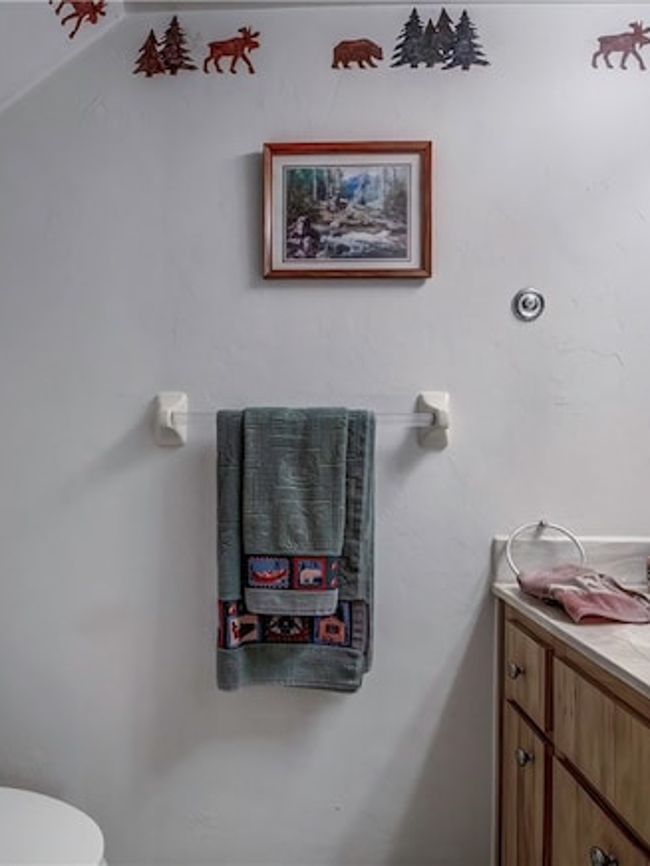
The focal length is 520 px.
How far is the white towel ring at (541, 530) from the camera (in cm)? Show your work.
Endpoints: (505, 560), (582, 543)
Physical size ≈ 18.9 cm
Size in the image = sqrt((582 - 505)^2 + (560 - 543)^2) = 79 px
Depth = focal length * physical size / size in the image = 520 * 18.9 / 79 = 124.4 cm
